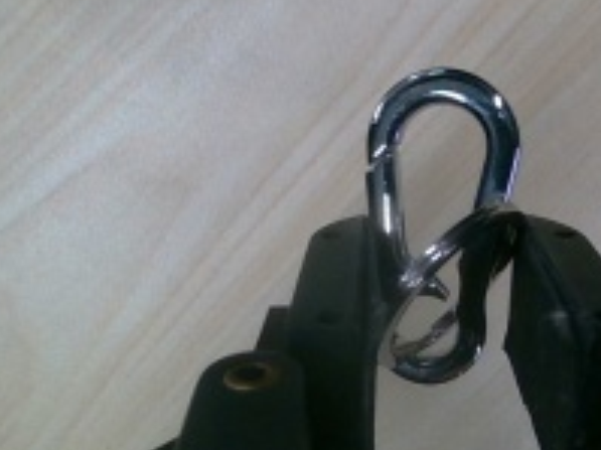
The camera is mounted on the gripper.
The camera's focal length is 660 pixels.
Which of the two, the spot at pixel (587, 16) or the spot at pixel (496, 164), is further from the camera?
Answer: The spot at pixel (587, 16).
From the camera, how far is the spot at pixel (252, 110), in inches?
Answer: 6.4 inches.
Depth reading at the spot at pixel (19, 225), in inches?
Answer: 6.6 inches.
How far back from the lens is the spot at pixel (542, 161), in inches?
Answer: 6.4 inches.
the depth at the spot at pixel (98, 49), in inches?
Answer: 6.3 inches.
